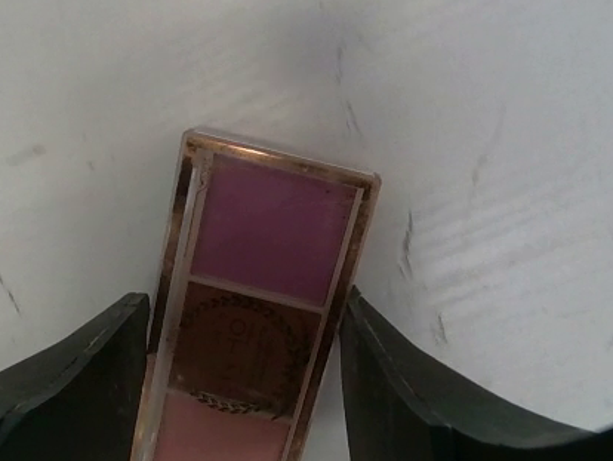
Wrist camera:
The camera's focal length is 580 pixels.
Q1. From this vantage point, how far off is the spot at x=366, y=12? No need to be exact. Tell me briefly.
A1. Somewhere near 0.13 meters.

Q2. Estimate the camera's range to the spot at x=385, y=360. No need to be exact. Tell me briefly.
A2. About 0.10 meters.

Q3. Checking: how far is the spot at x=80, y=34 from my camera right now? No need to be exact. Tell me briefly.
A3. Approximately 0.13 meters.

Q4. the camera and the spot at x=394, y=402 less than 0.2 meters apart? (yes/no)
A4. Yes.

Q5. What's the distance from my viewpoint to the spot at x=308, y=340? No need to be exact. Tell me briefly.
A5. 0.15 meters, roughly.

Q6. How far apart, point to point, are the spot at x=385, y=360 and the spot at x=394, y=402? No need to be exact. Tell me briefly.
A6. ~0.01 meters

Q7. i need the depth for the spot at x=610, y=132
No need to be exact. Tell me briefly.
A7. Roughly 0.14 meters.

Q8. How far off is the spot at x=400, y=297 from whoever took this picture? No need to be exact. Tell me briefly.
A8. The spot at x=400, y=297 sits about 0.15 meters away.

